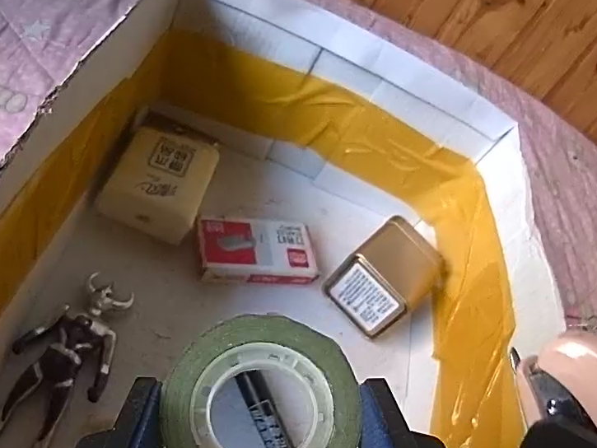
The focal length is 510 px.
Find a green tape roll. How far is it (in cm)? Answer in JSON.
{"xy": [258, 414], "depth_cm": 24.3}
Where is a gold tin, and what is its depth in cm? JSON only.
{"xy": [384, 278], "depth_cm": 27.2}
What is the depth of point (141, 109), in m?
0.32
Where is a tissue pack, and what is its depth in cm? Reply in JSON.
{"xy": [158, 183], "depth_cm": 27.6}
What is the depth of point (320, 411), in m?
0.12
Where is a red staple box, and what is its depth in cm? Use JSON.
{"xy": [254, 249], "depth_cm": 28.9}
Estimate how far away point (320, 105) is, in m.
0.31
